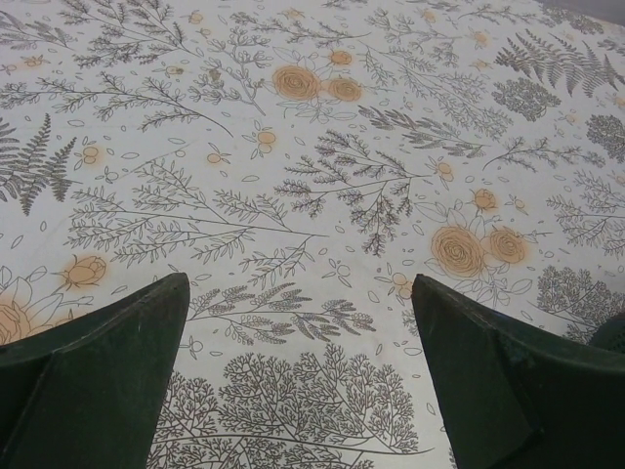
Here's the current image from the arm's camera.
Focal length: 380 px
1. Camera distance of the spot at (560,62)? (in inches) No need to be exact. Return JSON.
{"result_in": 16}
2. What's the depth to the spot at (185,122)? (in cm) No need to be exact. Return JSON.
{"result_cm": 27}
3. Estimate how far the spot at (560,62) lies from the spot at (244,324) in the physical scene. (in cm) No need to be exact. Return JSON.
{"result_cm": 42}
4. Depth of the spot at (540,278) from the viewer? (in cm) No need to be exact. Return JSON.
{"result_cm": 27}
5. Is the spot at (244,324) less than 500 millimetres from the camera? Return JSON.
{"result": true}
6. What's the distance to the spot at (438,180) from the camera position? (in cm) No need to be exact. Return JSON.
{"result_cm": 29}
